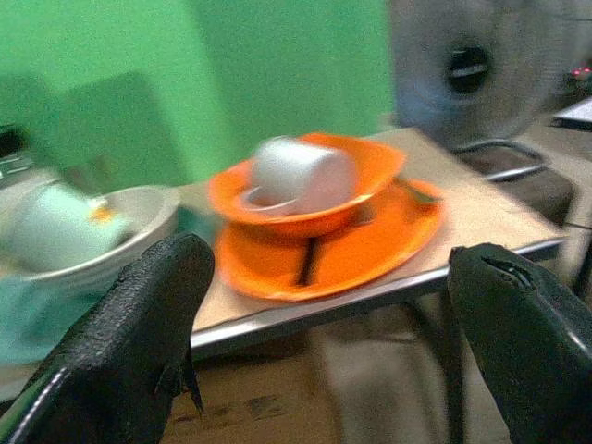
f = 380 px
The cup at (302, 174) sits 0.343 m from the camera.
Measured from the camera, the orange bowl at (319, 222) is 0.337 m away.
The spot at pixel (307, 72) sits deeper in the scene than the spot at pixel (14, 335), by 0.195 m.
The 3D distance between the orange bowl at (319, 222) and the cup at (302, 174) comes to 0.047 m.
Of the two, the spot at pixel (545, 165) and the spot at pixel (263, 270), the farther is the spot at pixel (545, 165).
